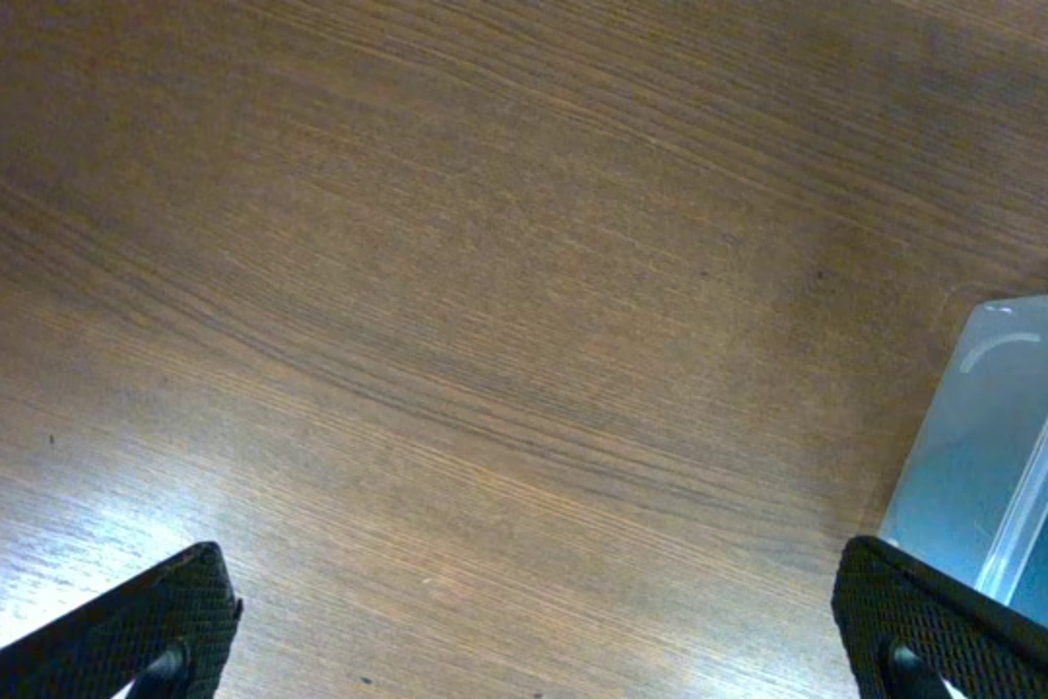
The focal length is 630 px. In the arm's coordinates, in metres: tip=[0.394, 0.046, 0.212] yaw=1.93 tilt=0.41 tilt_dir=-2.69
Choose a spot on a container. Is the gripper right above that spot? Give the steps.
Container: pixel (1025, 507)
Going straight down, the gripper lands at: (556, 398)
Offset right in the picture ≈ 0.153 m
Offset up in the picture ≈ -0.020 m
Picture right, in the arm's axes = (cos(yaw), sin(yaw)) = (cos(1.93), sin(1.93)) = (-0.352, 0.936)
Picture up, in the arm's axes = (-sin(yaw), cos(yaw)) = (-0.936, -0.352)
Move = offset right × picture right + offset up × picture up = 0.153 × (-0.352, 0.936) + (-0.020) × (-0.936, -0.352) = (-0.035, 0.150) m
Target = tip + move = (0.394, 0.046) + (-0.035, 0.150) = (0.359, 0.196) m
Distance to move = √((-0.035)² + 0.150²) = 0.154 m
Lined up (within 0.02 m)? 0.154 ≥ 0.02, so no
